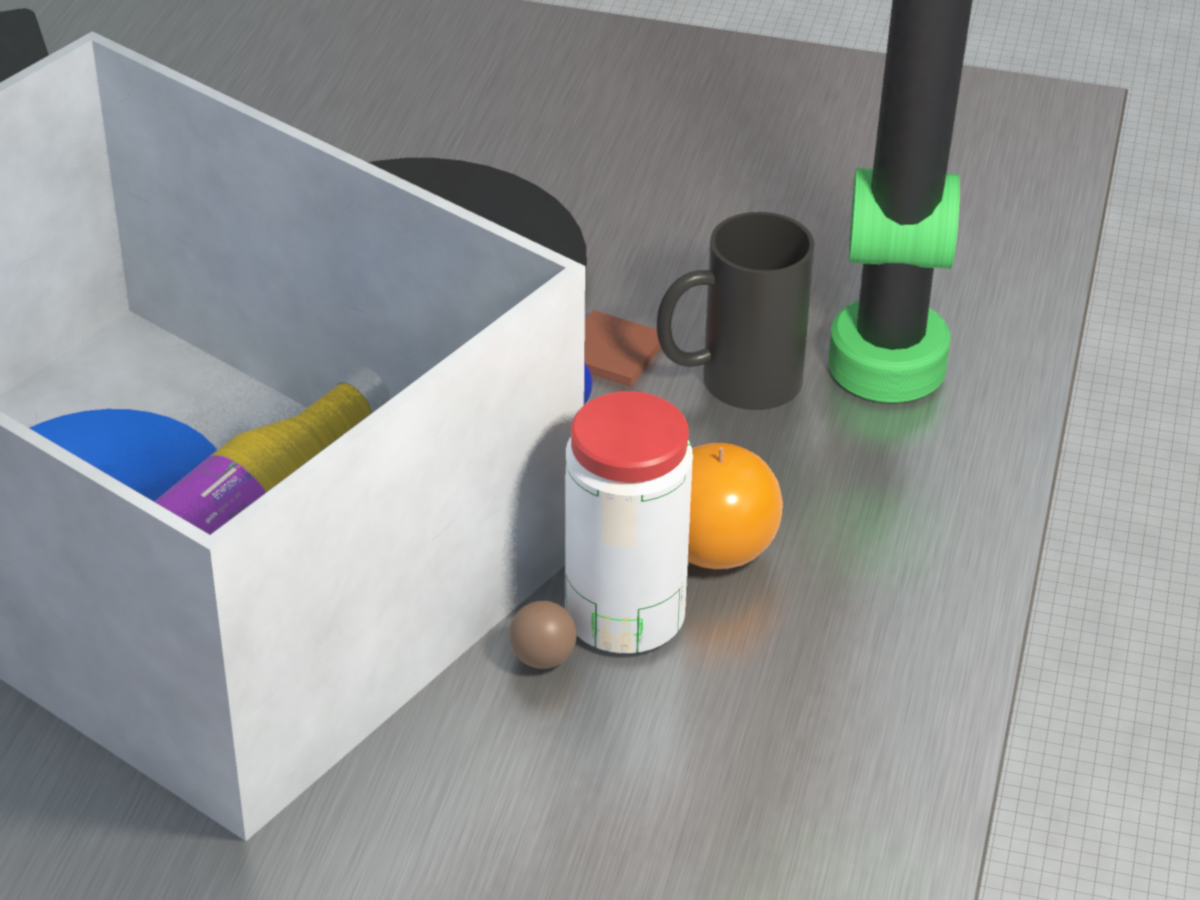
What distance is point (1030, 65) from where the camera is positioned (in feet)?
10.464

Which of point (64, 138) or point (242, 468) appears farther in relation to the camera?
point (64, 138)

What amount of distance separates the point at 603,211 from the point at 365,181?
0.373m

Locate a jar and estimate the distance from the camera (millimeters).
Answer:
(627, 521), 1427 millimeters

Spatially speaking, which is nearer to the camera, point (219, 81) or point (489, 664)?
point (489, 664)

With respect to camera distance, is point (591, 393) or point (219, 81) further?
point (219, 81)

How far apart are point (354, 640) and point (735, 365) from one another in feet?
1.247

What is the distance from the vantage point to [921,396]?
5.520ft

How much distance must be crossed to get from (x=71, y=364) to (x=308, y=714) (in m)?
0.420

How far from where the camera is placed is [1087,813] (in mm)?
2251

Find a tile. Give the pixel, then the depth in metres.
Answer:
(618, 347), 1.714 metres

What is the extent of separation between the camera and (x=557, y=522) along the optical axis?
153.0 centimetres

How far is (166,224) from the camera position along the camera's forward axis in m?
1.660

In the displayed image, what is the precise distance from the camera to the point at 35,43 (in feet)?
6.523

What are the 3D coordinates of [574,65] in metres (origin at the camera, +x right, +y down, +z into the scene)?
(-0.020, -0.304, 1.995)

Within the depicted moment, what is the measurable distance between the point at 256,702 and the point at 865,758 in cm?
35.2

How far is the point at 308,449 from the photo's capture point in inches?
58.51

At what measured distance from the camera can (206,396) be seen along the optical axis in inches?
65.98

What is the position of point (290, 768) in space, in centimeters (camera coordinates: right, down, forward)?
(-17.1, 17.6, 139.7)
